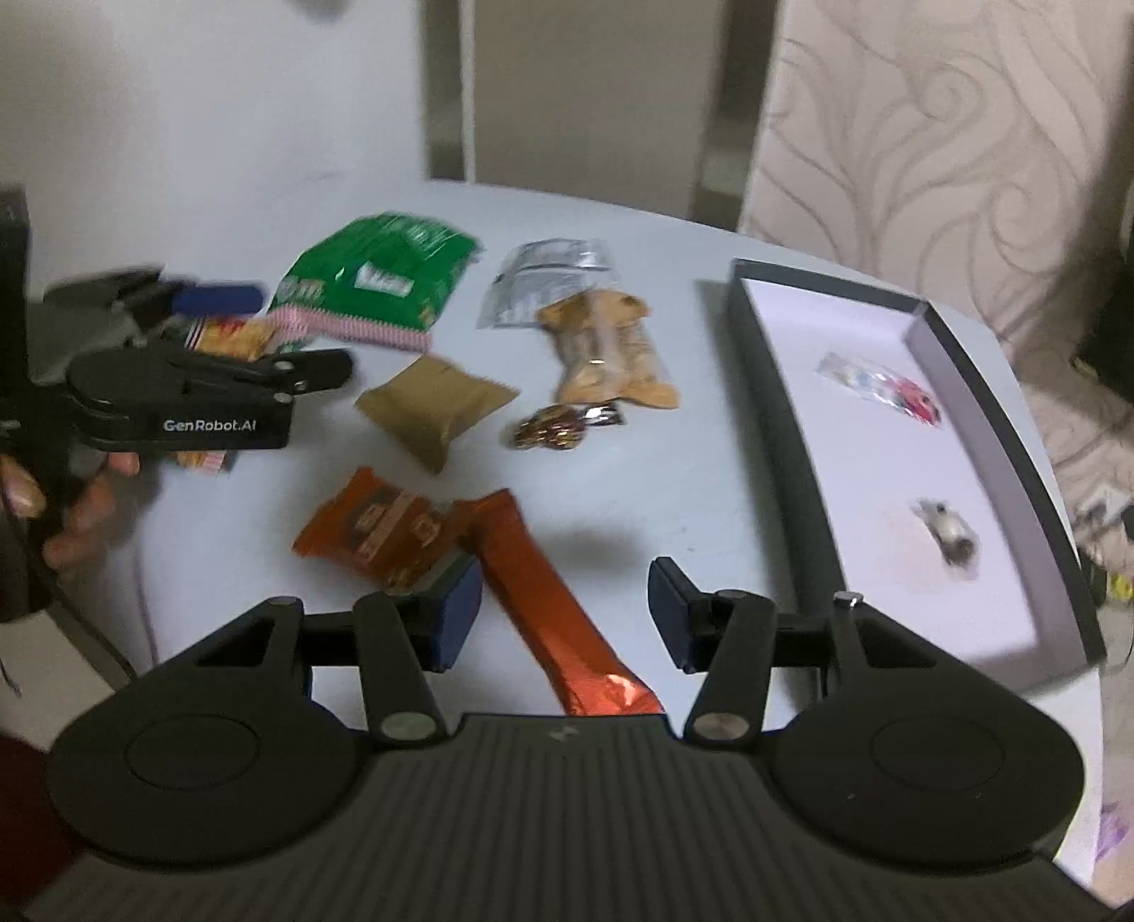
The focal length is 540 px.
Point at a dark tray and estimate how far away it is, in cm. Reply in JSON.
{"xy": [1007, 454], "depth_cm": 24.5}
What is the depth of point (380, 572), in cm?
20.0
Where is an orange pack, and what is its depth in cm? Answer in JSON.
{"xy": [376, 529], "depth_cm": 20.7}
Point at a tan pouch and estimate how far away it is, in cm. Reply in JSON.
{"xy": [433, 408], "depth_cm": 25.3}
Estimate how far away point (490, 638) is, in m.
0.199
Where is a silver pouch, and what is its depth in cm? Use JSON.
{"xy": [543, 284], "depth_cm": 32.2}
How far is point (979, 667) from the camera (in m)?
0.184
